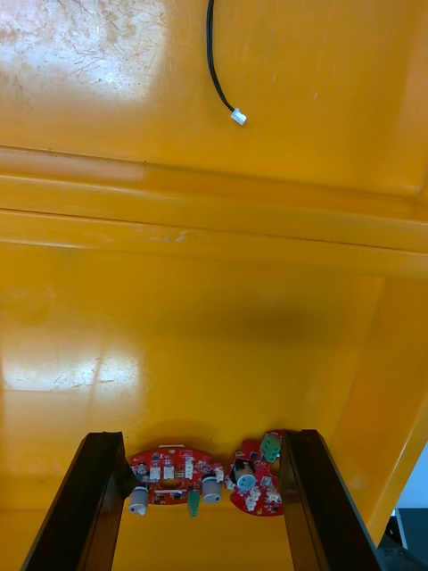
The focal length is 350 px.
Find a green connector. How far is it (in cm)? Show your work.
Pixel: (269, 447)
Edges: (264, 457), (275, 437)
Size in the image = √((275 − 264)² + (457 − 437)²) = 23 px
Real size ≈ 1.9 cm
Depth = focal length × real size ÷ size in the image = 350 × 1.9 ÷ 23 = 28.9 cm
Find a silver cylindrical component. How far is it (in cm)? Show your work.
Pixel: (138, 500)
Edges: (129, 500), (147, 500)
Size in the image = 147 − 129 = 18 px
Real size ≈ 1.5 cm
Depth = focal length × real size ÷ size in the image = 350 × 1.5 ÷ 18 = 29.2 cm
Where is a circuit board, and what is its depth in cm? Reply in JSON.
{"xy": [265, 498], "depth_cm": 30.8}
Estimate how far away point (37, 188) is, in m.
0.149
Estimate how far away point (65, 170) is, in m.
0.171
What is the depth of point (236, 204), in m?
0.158
